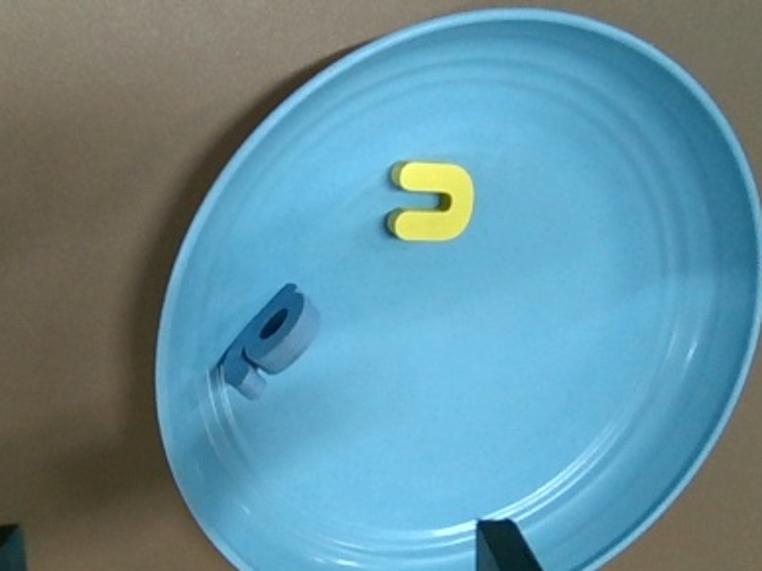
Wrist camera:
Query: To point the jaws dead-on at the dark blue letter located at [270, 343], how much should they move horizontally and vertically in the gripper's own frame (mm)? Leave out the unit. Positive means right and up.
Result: 2, 29
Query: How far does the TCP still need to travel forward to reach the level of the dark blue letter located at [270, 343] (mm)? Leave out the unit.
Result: 52
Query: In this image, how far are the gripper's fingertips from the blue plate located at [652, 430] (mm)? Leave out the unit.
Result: 167
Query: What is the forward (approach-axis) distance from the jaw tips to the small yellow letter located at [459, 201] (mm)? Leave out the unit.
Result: 70
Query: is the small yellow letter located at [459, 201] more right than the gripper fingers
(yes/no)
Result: yes
